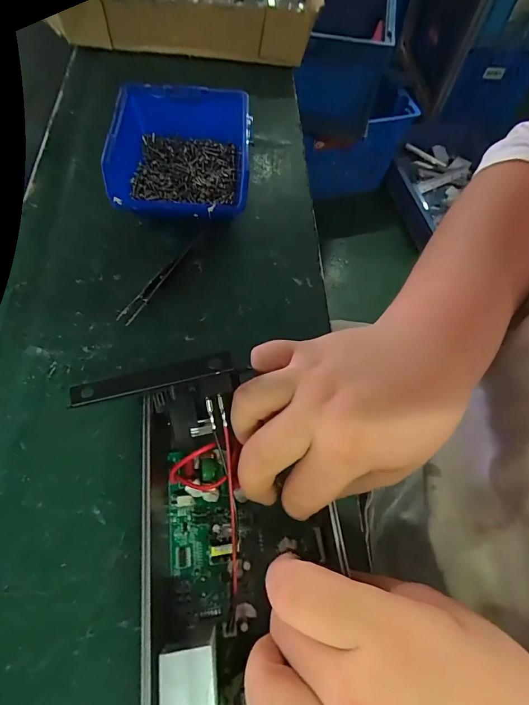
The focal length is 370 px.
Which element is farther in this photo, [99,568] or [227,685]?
[99,568]

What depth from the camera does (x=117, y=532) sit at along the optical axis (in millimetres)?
236

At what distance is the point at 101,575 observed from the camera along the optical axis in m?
0.225

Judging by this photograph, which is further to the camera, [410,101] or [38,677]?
[410,101]

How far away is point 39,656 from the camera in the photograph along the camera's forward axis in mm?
206

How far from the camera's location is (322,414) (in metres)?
0.177

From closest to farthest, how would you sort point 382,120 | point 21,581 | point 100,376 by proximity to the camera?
1. point 21,581
2. point 100,376
3. point 382,120

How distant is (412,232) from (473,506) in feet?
4.429

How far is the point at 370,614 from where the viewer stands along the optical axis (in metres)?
0.139

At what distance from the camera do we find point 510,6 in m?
1.132

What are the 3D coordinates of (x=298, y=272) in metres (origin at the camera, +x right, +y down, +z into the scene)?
(0.032, -0.075, 0.343)

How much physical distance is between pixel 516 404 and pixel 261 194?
0.302 metres

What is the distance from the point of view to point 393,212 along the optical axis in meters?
1.389

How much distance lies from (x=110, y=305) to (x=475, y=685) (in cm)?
31.3

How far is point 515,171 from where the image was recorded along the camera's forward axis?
26.9cm

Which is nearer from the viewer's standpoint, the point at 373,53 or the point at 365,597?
the point at 365,597

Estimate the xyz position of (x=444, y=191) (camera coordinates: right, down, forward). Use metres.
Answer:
(0.693, -0.617, 1.417)

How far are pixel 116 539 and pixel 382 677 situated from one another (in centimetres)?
17.3

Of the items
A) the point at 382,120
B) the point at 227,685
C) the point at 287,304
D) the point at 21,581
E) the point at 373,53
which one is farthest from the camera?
the point at 382,120

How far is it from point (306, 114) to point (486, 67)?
2.747 feet

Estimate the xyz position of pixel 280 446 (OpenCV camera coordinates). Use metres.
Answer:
(0.008, 0.045, 0.177)

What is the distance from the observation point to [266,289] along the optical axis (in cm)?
33.2

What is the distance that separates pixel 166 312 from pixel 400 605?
25.3 cm
